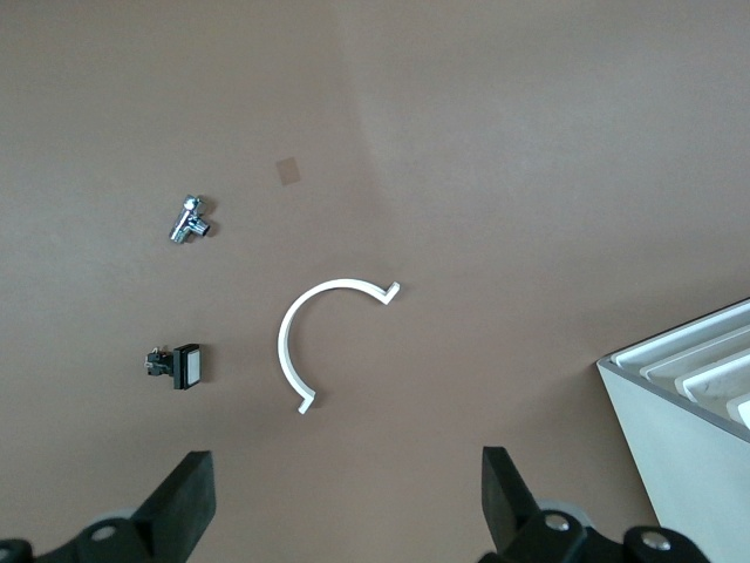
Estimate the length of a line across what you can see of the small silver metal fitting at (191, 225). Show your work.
Real size ≈ 4.9 cm
Opposite edges: (186, 239), (202, 201)
Size in pixels = √((202 - 186)² + (239 - 201)²) = 41 px
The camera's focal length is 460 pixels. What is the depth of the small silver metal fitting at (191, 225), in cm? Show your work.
Depth = focal length · real size / size in pixels = 460 · 4.9 / 41 = 55.0 cm
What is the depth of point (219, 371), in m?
0.571
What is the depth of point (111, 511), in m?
0.586
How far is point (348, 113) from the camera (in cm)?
54.2
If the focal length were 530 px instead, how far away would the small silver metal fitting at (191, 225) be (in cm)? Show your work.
Depth = focal length · real size / size in pixels = 530 · 4.9 / 41 = 63.3 cm
